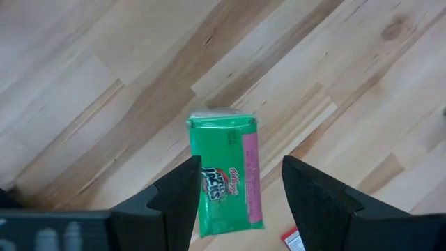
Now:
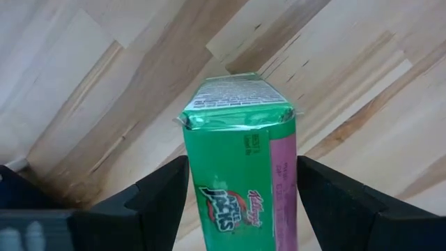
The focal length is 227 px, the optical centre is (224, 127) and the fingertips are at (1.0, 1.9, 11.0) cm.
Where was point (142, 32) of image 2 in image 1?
[142, 74]
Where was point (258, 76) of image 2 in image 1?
[231, 108]
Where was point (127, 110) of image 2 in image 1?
[121, 136]
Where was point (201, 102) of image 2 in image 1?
[199, 115]
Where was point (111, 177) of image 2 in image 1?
[98, 198]
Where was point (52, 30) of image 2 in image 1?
[66, 69]
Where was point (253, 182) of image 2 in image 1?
[233, 163]
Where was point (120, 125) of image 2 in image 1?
[114, 149]
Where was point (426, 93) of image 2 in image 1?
[350, 126]
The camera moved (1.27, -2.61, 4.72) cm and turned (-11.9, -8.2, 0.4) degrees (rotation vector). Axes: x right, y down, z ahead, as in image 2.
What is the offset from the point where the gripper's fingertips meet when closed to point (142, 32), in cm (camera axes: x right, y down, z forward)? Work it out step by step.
Same point in image 1: (142, 74)
Lens distortion: small
Without the rotation = (142, 74) rotated by (11.9, 8.2, -0.4) degrees = (172, 25)
Disparity in x = 172 − 142 = 30 px
Pixels from centre = 172 − 224 = -52 px
Depth = (focal length × move right − pixels from centre × move ahead) ÷ disparity = (227 × 1.27 − (-52) × 4.72) ÷ 30 = (288.29 − (-245.44)) ÷ 30 = 533.73 ÷ 30 = 17.8 cm
Right of the camera = (x − centre x) × depth ÷ focal length = (142 − 224) × 17.8 ÷ 227 = -6.4 cm
Down from the camera = (y − centre y) × depth ÷ focal length = (32 − 127) × 17.8 ÷ 227 = -7.4 cm
Offset = (right, down, depth) − fingertips = (-6.4, -7.4, 17.8) − (1.0, 1.9, 11.0) = (-7.4, -9.3, 6.8) cm
Would closing now pinch that exact spot? no
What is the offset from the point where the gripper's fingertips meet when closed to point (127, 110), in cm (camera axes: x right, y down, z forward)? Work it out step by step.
Same point in image 1: (121, 136)
Lens distortion: small
Without the rotation = (121, 136) rotated by (11.9, 8.2, -0.4) degrees = (157, 90)
Disparity in x = 157 − 127 = 30 px
Pixels from centre = 157 − 224 = -67 px
Depth = (focal length × move right − pixels from centre × move ahead) ÷ disparity = (227 × 1.27 − (-67) × 4.72) ÷ 30 = (288.29 − (-316.24)) ÷ 30 = 604.53 ÷ 30 = 20.2 cm
Right of the camera = (x − centre x) × depth ÷ focal length = (127 − 224) × 20.2 ÷ 227 = -8.6 cm
Down from the camera = (y − centre y) × depth ÷ focal length = (110 − 127) × 20.2 ÷ 227 = -1.5 cm
Offset = (right, down, depth) − fingertips = (-8.6, -1.5, 20.2) − (1.0, 1.9, 11.0) = (-9.6, -3.4, 9.2) cm
Would closing now pinch that exact spot? no
